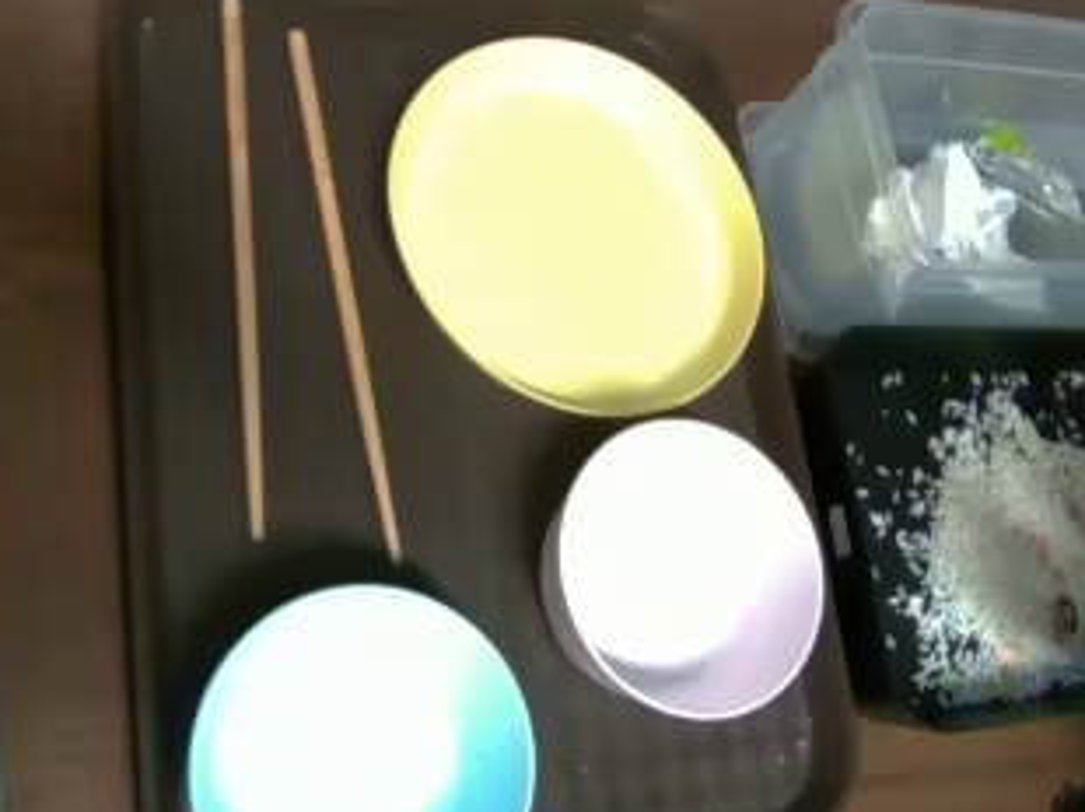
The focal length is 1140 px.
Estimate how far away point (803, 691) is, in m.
0.505
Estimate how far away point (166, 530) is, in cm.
42.5
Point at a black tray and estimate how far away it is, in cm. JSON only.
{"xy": [666, 789], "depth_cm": 47.1}
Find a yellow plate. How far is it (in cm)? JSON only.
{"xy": [572, 211], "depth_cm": 52.7}
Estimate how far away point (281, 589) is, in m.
0.435
